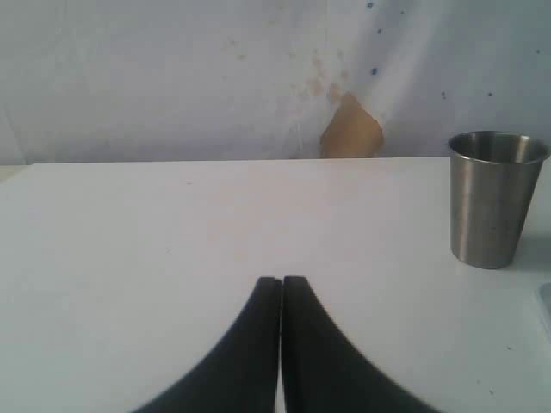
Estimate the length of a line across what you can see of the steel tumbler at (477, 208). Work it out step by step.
True span ≈ 13.5 cm
Edges: (460, 260), (504, 132)
Span in pixels = √((504 − 460)² + (260 − 132)²) = 135 px
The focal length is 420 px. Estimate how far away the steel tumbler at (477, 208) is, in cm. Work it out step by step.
Depth = focal length × true span / span in pixels = 420 × 13.5 / 135 = 42.0 cm
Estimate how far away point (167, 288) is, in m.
0.421
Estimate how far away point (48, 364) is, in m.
0.343
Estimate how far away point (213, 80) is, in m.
0.708
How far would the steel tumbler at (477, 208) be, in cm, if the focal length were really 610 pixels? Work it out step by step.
Depth = focal length × true span / span in pixels = 610 × 13.5 / 135 = 61.0 cm
